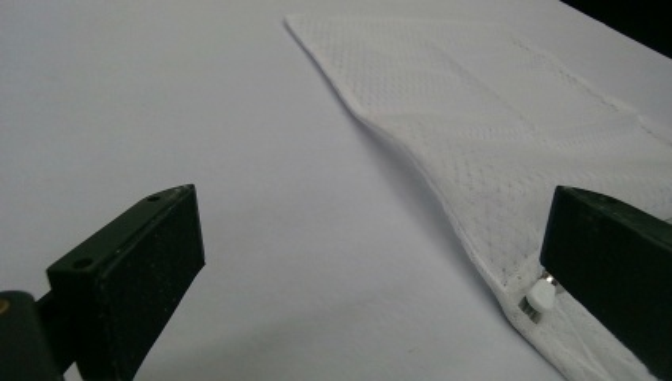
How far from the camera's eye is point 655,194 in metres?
0.25

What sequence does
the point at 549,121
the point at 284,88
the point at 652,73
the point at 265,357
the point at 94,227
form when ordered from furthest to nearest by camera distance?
the point at 652,73 → the point at 549,121 → the point at 284,88 → the point at 94,227 → the point at 265,357

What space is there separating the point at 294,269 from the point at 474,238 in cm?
10.0

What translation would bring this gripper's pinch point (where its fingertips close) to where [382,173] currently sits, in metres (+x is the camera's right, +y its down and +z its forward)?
(0.019, -0.018, 0.098)

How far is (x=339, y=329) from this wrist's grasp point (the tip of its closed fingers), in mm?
59

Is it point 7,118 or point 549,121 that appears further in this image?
point 549,121

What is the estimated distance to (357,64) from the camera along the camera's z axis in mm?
301

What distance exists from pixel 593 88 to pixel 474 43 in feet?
0.44

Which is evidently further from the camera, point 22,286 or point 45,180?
point 45,180

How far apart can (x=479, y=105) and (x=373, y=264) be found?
0.644 feet

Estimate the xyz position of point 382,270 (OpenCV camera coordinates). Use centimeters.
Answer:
(2.2, 3.8, 16.5)

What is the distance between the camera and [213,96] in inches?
9.22

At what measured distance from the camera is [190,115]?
217mm

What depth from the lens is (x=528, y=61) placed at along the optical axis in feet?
1.26

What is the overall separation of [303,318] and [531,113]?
0.27 metres

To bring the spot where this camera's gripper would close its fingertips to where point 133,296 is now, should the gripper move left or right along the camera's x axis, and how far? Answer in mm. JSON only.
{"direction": "left", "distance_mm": 47}

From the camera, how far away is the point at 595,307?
0.250 feet

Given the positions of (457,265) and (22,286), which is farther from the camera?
(457,265)

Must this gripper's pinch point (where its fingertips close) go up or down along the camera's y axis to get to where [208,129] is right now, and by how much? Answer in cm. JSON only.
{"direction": "up", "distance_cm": 4.5}

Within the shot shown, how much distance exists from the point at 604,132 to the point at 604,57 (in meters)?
0.22

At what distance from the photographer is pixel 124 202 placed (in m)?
0.17

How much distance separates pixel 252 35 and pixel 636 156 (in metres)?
0.34

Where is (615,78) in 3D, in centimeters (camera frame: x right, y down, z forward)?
(33.0, -13.3, 40.3)

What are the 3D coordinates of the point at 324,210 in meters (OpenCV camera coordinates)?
(-0.006, 0.010, 0.184)

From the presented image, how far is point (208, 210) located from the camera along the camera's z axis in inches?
6.71

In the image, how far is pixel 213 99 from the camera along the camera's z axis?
0.23 m

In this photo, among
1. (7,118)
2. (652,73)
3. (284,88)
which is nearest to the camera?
(7,118)
